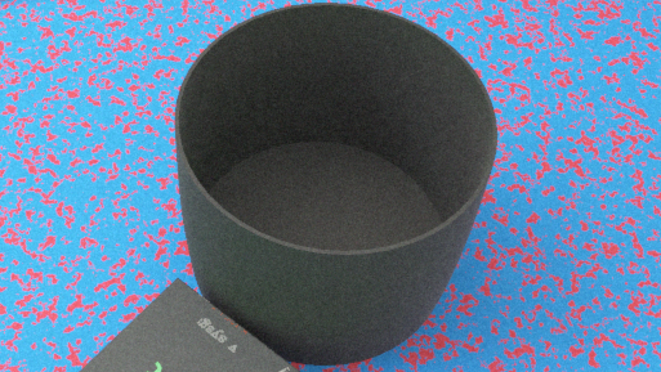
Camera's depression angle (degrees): 54
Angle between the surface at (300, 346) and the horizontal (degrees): 85
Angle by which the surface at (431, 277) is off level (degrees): 89
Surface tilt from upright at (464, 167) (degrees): 2
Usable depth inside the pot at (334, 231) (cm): 10.6
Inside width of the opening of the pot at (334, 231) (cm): 14.5
